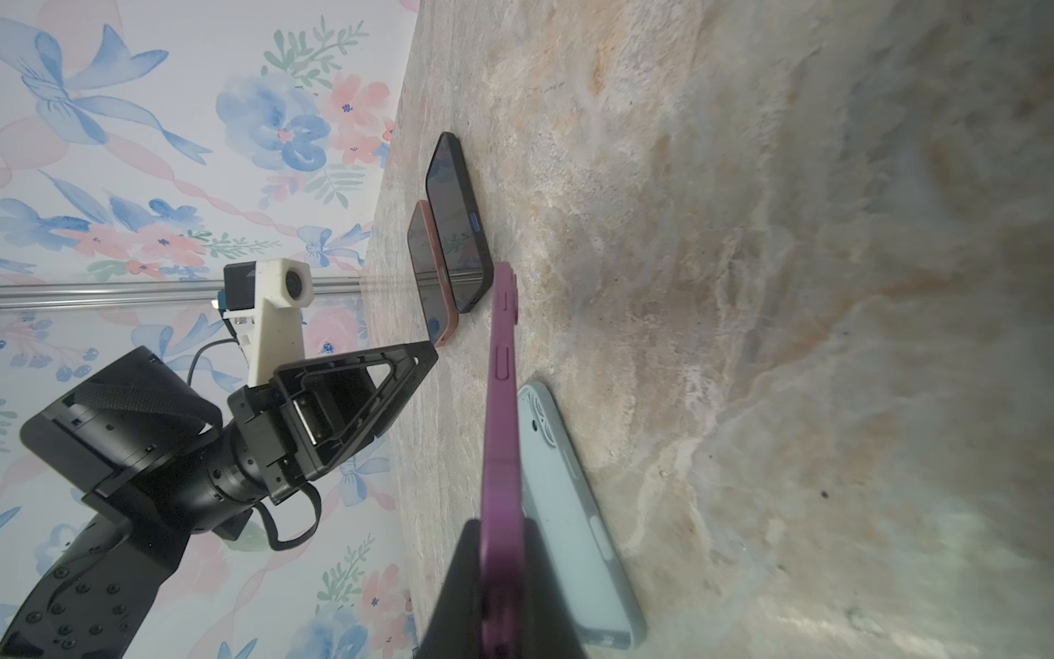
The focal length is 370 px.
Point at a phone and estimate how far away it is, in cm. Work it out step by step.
Pixel: (448, 186)
Endpoints: (437, 142), (478, 300)
Size in the image = sqrt((478 - 437)^2 + (300 - 142)^2) = 163 px
Actual size ≈ 15.8 cm
Depth = focal length * actual size / size in the image = 370 * 15.8 / 163 = 35.9 cm
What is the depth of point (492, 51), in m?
0.283
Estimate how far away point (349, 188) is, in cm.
64.6
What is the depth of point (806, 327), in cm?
12.4
